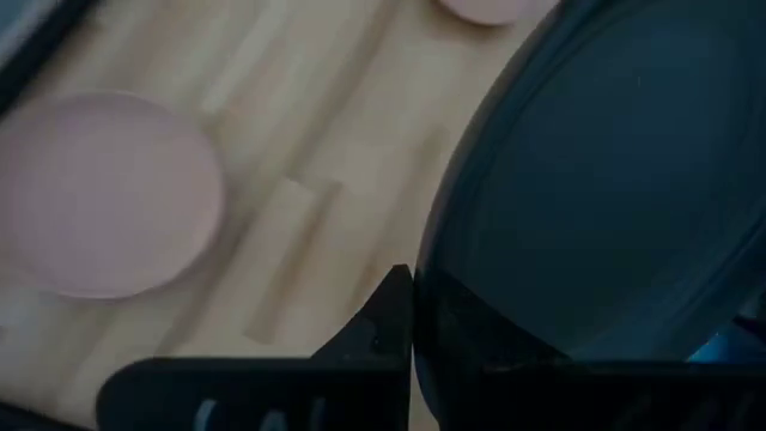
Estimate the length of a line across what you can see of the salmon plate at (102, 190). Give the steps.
True size ≈ 20.9 cm
Edge pixels: (112, 93), (112, 298)
Size in the image = 298 - 93 = 205 px
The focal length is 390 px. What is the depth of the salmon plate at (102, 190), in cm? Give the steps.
Depth = focal length · true size / size in the image = 390 · 20.9 / 205 = 39.8 cm
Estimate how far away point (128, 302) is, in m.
0.383
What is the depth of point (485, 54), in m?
0.553
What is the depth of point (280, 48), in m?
0.458
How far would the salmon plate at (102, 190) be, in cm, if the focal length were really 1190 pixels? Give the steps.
Depth = focal length · true size / size in the image = 1190 · 20.9 / 205 = 121.3 cm
